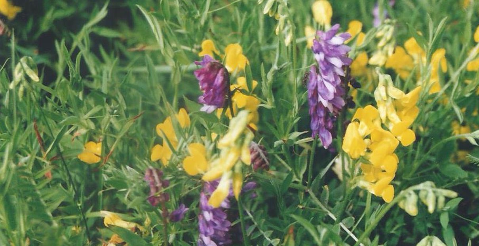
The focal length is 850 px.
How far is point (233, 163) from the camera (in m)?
0.316
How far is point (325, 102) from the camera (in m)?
0.366
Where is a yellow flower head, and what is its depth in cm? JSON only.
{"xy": [116, 220], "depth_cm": 38.6}
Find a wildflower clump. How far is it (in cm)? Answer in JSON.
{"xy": [381, 136], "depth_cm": 36.6}
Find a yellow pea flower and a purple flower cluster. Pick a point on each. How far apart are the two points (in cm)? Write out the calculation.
Yellow pea flower: pixel (354, 141), depth ≈ 35.5 cm
Purple flower cluster: pixel (327, 82), depth ≈ 36.5 cm
Gap across the image ≈ 2.7 cm
Depth gap = 36.5 − 35.5 = 1.0 cm
Total distance = √(gap across the image² + depth gap²) = √(2.7² + 1.0²) = 2.9 cm
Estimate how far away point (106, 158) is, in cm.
39.7
